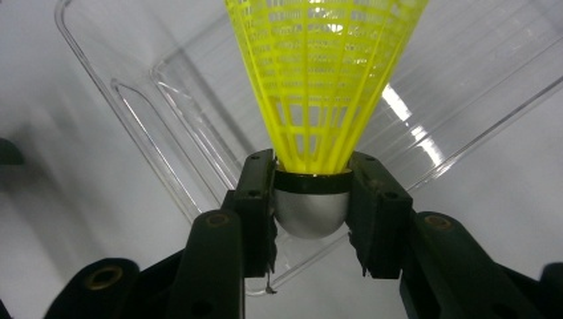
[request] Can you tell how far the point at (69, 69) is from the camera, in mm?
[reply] 210
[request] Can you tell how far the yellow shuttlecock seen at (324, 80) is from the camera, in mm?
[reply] 65
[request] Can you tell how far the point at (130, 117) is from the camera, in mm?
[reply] 204
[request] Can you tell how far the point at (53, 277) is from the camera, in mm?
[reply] 204
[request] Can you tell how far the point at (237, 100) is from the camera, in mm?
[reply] 197
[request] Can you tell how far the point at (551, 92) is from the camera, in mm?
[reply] 179
